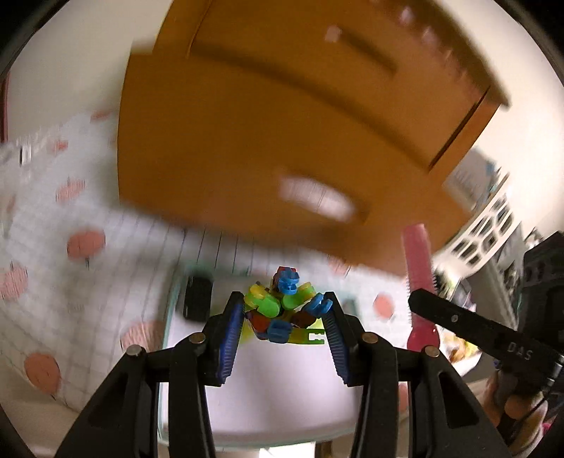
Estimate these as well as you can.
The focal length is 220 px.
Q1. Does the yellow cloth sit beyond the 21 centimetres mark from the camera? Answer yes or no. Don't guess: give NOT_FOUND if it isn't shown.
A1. NOT_FOUND

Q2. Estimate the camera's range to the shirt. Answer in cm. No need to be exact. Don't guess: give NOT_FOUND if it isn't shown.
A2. NOT_FOUND

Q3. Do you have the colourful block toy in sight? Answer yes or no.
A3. yes

